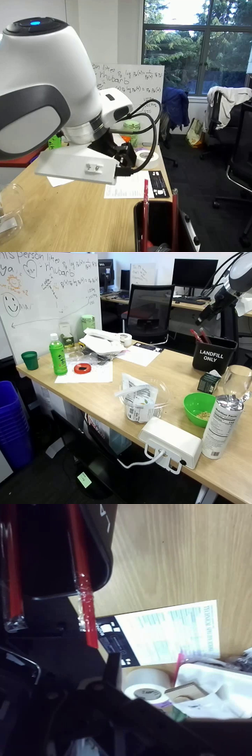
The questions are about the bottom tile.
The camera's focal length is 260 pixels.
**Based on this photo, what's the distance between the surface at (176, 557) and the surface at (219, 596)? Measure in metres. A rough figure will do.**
approx 0.13 m

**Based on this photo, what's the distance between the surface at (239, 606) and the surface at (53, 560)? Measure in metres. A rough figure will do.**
approx 0.38 m

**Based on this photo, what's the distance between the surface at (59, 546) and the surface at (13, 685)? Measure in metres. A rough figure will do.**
approx 1.37 m

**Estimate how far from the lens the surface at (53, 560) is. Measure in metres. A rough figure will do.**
It's 0.30 m away.

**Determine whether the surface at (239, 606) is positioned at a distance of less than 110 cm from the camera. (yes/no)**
Yes

